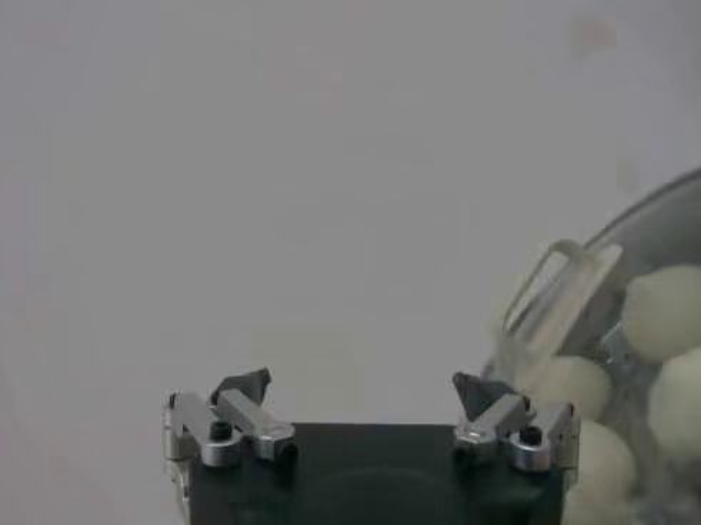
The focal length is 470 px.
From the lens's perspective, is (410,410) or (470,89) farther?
(470,89)

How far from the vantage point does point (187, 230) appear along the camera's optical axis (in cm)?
63.5

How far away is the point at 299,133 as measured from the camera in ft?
2.167

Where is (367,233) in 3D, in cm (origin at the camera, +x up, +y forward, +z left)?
(4.0, 65.2, -2.3)

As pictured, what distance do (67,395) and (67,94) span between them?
1.334 feet

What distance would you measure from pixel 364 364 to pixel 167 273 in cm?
29.2

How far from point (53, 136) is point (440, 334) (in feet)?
1.949

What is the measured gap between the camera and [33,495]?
584mm

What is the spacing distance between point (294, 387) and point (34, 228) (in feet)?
1.335

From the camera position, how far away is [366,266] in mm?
647

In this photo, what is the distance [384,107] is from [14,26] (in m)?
0.525

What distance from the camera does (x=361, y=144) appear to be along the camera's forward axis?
2.183ft

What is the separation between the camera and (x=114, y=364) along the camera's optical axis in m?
0.610

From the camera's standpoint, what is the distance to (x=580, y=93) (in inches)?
27.29

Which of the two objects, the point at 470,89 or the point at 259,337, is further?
the point at 470,89

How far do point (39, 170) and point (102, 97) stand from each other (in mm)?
130

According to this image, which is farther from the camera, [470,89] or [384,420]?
[470,89]

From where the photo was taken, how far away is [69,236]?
24.48 inches

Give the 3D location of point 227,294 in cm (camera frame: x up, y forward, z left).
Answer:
(-4.3, 63.0, 16.5)

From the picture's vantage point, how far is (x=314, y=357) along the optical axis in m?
0.629

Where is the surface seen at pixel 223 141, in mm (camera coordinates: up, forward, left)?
(167, 651, 177)
